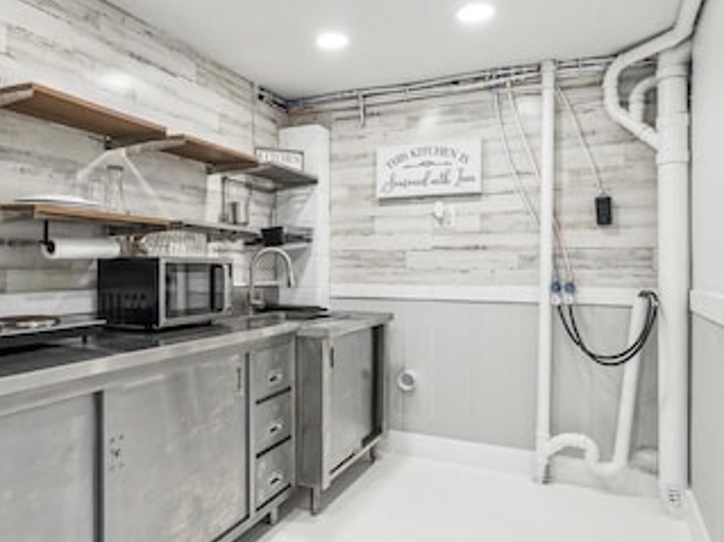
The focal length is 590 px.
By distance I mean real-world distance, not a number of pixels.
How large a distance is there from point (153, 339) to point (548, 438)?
2332 millimetres

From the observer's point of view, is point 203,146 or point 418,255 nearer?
point 203,146

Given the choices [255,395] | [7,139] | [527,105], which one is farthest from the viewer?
[527,105]

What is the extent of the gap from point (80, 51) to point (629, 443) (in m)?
3.27

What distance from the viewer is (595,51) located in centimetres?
328

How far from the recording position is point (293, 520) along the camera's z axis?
9.04 feet

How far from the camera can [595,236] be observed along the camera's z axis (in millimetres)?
3419

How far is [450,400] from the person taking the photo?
146 inches

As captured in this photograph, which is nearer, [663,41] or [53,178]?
[53,178]

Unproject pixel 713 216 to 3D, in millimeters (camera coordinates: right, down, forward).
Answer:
(1314, -209, 2430)

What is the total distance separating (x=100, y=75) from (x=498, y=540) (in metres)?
2.67

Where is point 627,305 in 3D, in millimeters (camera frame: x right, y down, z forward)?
(1384, 180, 3351)

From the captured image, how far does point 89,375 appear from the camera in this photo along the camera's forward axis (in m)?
1.59

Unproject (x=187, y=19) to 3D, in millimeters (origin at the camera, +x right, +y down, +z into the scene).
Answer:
(-837, -1189, 2669)

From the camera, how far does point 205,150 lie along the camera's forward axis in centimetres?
279

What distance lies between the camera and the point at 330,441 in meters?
2.90

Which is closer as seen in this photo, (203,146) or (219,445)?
(219,445)

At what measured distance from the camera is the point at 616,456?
10.6ft

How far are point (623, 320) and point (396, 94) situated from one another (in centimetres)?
188

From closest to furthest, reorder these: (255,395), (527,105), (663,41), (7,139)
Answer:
1. (7,139)
2. (255,395)
3. (663,41)
4. (527,105)

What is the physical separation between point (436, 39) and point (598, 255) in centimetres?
146

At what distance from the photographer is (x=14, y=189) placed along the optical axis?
2.06 metres

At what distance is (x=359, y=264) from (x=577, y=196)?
1.35m
